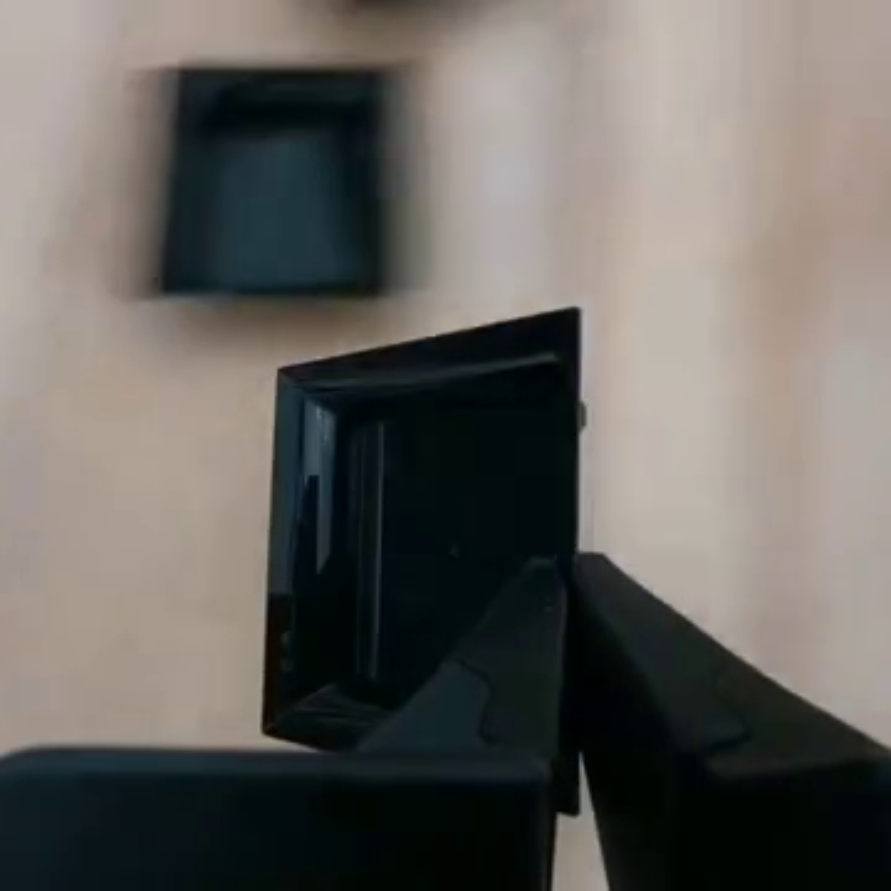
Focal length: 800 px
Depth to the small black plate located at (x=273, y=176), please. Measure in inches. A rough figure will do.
Looks like 7 in.
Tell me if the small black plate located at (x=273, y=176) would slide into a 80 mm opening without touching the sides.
Yes
